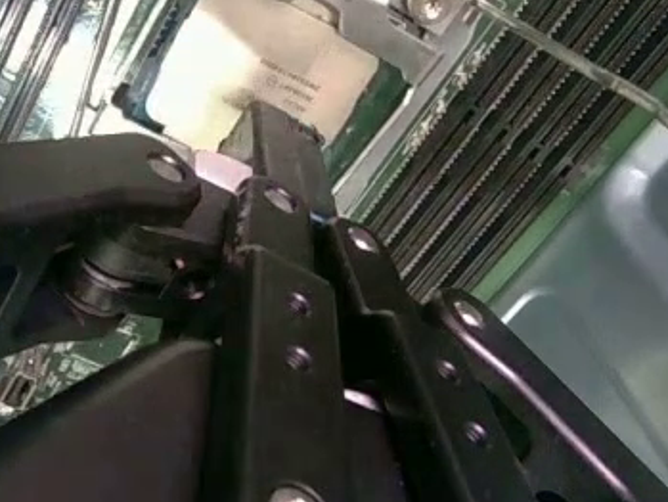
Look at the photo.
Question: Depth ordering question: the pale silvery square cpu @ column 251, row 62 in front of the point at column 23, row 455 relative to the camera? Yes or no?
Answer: No.

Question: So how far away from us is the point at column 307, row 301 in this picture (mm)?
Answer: Approx. 96 mm.

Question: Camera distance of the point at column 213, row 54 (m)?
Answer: Approx. 0.166 m.

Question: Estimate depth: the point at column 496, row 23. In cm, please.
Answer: Approx. 18.1 cm.

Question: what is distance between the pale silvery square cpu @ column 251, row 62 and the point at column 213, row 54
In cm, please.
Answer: Approx. 0.9 cm.

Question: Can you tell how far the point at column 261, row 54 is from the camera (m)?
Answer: Approx. 0.167 m.

